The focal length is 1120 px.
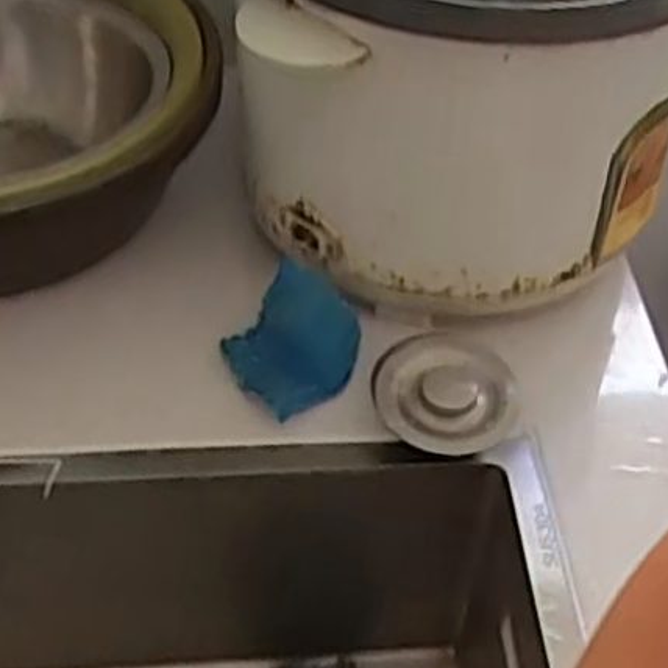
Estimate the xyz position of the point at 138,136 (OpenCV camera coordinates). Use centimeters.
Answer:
(-11.1, -11.2, 64.1)

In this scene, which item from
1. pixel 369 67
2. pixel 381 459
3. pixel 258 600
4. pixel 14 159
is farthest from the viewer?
pixel 14 159

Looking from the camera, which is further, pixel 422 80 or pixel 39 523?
pixel 39 523

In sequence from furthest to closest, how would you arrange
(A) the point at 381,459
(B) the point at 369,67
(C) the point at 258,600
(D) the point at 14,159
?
1. (D) the point at 14,159
2. (C) the point at 258,600
3. (A) the point at 381,459
4. (B) the point at 369,67

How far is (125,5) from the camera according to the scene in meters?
0.792

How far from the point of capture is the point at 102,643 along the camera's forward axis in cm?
73.0

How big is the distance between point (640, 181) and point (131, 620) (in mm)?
420

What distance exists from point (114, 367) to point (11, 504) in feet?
0.456

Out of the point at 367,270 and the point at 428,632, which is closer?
the point at 367,270

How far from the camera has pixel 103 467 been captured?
644 millimetres

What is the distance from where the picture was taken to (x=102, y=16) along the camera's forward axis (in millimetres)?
780

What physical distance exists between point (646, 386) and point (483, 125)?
197 millimetres

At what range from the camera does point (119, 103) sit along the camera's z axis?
0.770m

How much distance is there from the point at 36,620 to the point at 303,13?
0.401 metres

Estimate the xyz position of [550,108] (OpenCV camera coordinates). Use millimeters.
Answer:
(122, -127, 620)

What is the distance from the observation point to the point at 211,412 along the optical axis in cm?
76.9

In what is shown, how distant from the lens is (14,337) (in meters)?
0.739

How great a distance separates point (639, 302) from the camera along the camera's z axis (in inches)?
28.55

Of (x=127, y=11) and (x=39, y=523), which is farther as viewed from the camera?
(x=127, y=11)

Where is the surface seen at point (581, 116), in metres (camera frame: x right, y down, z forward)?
(0.143, -0.126, 0.637)

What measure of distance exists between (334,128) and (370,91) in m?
0.053

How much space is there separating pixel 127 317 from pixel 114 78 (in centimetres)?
16.6

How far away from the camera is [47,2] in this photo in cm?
77.5
